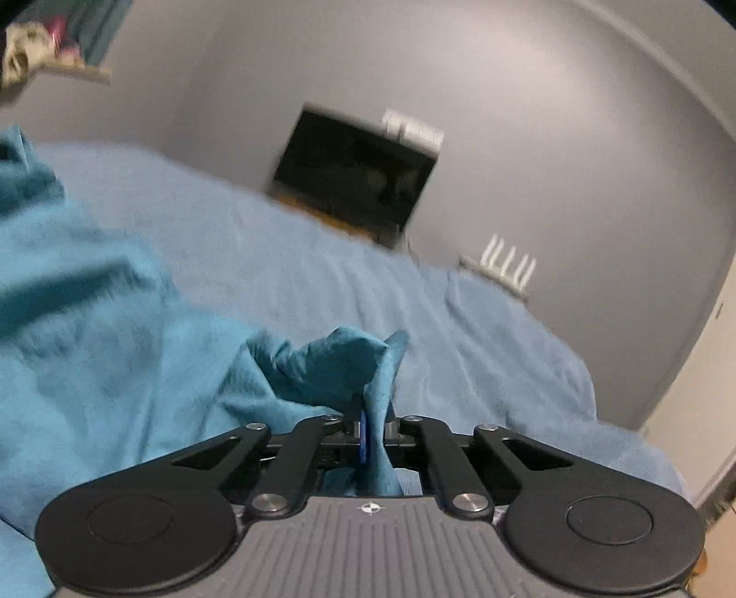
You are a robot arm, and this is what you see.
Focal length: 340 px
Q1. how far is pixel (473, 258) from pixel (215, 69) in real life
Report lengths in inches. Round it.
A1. Around 82 in, point to point.

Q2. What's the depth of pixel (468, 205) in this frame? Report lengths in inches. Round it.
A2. Looks like 65 in.

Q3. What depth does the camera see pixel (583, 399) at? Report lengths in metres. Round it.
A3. Its depth is about 0.53 m.

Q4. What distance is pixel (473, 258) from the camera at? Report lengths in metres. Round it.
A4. 1.71 m or so.

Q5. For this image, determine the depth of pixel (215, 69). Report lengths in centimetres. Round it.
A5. I'd say 165 cm.

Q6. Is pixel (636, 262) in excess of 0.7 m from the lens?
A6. Yes

